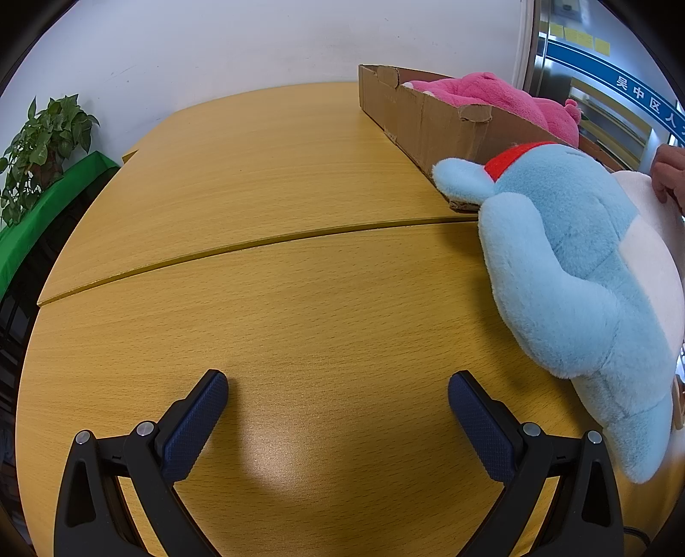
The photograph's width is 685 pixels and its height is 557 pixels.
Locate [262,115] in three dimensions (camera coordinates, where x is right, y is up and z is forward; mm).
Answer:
(-134, 312, 365)

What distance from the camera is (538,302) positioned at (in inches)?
2.77

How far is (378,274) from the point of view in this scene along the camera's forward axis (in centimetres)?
14.8

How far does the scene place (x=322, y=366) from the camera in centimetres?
11.6

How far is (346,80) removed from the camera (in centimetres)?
64.0

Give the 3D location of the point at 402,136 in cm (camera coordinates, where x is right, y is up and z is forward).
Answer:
(6.9, 17.7, 24.9)

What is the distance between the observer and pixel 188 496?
0.246 feet

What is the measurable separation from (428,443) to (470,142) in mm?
187

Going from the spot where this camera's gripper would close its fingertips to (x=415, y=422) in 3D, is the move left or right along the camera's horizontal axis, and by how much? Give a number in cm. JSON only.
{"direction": "right", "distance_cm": 3.2}

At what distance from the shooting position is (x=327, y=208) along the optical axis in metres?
0.185

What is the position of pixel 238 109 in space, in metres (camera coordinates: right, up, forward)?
(-0.214, 0.394, 0.424)

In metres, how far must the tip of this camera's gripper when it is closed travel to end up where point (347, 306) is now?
0.030

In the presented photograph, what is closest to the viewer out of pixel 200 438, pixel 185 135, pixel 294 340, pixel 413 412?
pixel 200 438

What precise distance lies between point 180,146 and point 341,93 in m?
0.397

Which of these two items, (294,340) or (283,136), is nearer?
(294,340)

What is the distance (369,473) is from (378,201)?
17.8cm

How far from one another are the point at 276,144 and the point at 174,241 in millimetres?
176

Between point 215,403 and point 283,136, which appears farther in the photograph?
point 283,136

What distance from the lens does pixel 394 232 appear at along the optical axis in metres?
0.170

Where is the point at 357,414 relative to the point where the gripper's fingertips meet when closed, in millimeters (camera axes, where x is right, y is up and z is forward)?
(8, -15, -27)

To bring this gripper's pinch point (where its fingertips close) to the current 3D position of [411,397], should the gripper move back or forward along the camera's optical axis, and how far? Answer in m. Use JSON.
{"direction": "back", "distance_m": 0.024}

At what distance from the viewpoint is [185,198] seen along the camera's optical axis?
0.662 ft

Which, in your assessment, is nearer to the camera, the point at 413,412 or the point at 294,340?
the point at 413,412

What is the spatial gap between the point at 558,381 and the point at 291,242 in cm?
18.5

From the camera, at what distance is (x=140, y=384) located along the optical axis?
10.4cm

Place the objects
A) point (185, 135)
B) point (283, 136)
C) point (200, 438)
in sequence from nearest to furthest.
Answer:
1. point (200, 438)
2. point (283, 136)
3. point (185, 135)

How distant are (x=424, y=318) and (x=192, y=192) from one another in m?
0.228
